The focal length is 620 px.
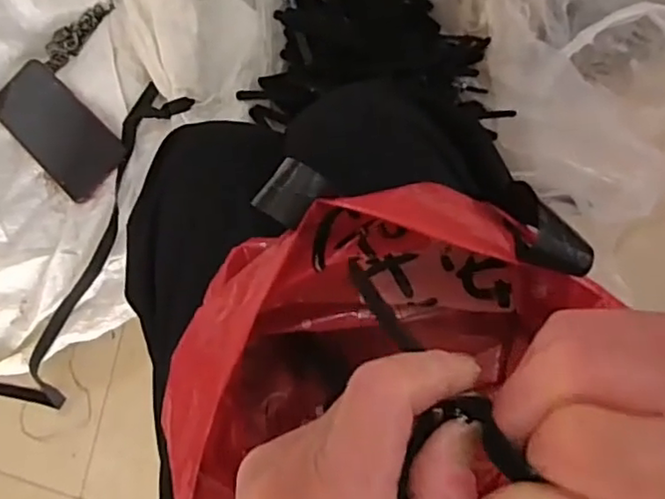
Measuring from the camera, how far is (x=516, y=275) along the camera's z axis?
0.328 meters

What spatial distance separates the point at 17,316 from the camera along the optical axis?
0.653m

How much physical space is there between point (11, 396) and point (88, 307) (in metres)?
0.259

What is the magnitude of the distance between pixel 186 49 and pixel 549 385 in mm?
525

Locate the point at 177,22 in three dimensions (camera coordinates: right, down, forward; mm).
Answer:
(-156, -229, 587)

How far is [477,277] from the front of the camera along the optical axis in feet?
1.104

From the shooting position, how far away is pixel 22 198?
0.617m

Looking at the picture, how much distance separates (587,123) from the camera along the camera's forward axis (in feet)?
2.119

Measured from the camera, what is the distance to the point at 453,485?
0.603 feet

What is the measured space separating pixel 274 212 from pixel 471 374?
11.3cm

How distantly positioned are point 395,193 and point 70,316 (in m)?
0.449

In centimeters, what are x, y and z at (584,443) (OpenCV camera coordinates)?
(5.7, 4.3, 15.8)

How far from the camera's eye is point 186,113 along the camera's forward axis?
617mm

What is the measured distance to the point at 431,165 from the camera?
1.263ft

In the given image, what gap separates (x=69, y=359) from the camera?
0.762 m

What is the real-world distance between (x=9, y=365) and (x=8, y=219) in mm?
164

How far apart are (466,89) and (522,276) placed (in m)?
0.379

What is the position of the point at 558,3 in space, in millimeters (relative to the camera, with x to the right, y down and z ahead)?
(228, -256, 640)
